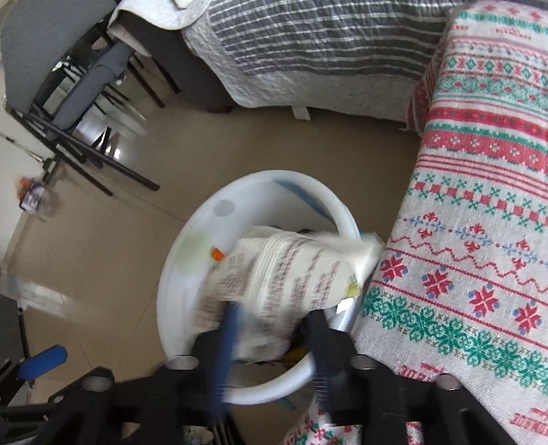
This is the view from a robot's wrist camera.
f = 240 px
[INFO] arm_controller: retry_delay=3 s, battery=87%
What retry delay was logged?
The logged retry delay was 3 s.

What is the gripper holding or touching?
Possibly the pale striped item; it's too blurry to be sure

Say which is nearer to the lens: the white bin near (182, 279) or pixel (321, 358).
Pixel (321, 358).

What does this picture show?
A robot gripper is over a round white tub with a blurry pale, striped item in it, on a tiled floor beside a patterned cloth, with dark chairs and a striped grey cover behind.

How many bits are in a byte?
Eight bits

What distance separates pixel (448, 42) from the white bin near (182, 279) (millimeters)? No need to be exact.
~366 mm.

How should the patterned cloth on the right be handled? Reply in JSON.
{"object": "patterned cloth", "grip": "pinch a loose fold", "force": "gentle", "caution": "lift slowly to avoid snagging or dragging anything on it"}

